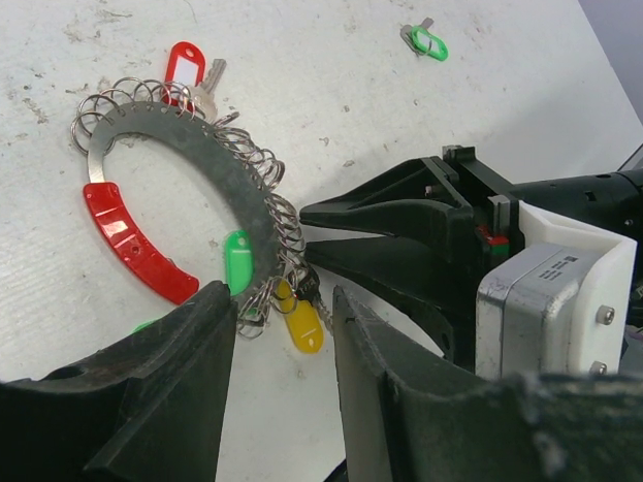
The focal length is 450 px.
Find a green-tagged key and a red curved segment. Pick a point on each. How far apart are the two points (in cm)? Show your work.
Green-tagged key: pixel (238, 254), depth ≈ 25.9 cm
Red curved segment: pixel (171, 283), depth ≈ 23.6 cm
Offset across the image ≈ 3.6 cm
Depth offset = 25.9 - 23.6 = 2.3 cm
Total distance = √(offset across the image² + depth offset²) = √(3.6² + 2.3²) = 4.3 cm
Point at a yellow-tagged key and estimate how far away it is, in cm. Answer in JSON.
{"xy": [302, 321], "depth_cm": 27.3}
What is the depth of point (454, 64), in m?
0.42
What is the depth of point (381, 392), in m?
0.06
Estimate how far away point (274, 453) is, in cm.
24.7
